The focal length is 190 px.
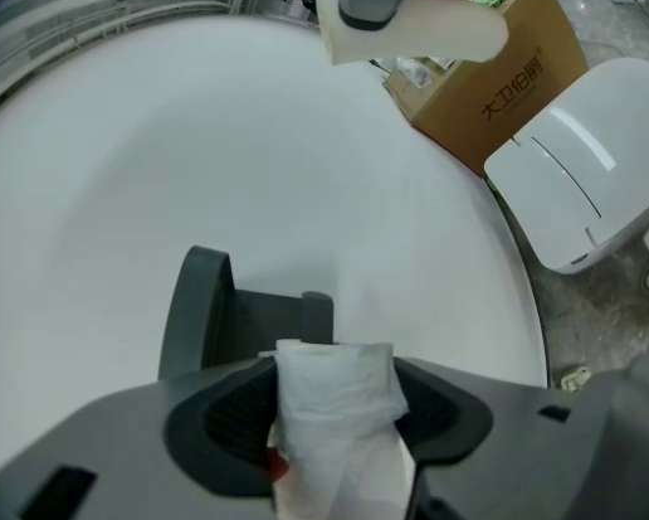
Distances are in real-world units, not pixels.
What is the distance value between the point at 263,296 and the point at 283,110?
0.360 m

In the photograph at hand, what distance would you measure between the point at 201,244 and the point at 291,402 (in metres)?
0.155

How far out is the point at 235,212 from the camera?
0.190 metres

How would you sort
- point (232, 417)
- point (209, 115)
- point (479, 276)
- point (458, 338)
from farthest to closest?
point (479, 276) → point (458, 338) → point (209, 115) → point (232, 417)

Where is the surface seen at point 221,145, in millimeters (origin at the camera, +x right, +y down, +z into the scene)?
(-136, -153, 215)

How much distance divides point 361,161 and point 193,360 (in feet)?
1.277

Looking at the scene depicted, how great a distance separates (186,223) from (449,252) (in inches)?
17.45

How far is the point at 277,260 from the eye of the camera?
0.633 feet

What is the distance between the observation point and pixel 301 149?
28.6 centimetres

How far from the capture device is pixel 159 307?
122 millimetres

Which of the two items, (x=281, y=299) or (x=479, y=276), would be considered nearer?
(x=281, y=299)

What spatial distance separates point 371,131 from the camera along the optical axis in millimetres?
431

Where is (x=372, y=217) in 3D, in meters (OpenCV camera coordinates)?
(0.077, -0.069, 0.294)

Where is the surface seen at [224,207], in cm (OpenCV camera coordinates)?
(-10.6, -5.6, 18.6)

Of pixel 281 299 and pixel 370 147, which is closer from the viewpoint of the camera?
pixel 281 299

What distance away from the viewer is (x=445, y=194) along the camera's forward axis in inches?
17.54

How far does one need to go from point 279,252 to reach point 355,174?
21.6 centimetres

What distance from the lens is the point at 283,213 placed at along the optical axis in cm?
22.0

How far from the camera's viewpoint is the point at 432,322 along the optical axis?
26.5 centimetres

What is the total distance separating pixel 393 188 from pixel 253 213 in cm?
28.1

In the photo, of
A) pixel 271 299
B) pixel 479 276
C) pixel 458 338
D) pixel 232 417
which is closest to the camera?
pixel 232 417

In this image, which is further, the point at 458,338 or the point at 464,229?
the point at 464,229

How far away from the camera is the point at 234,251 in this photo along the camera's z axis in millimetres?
174
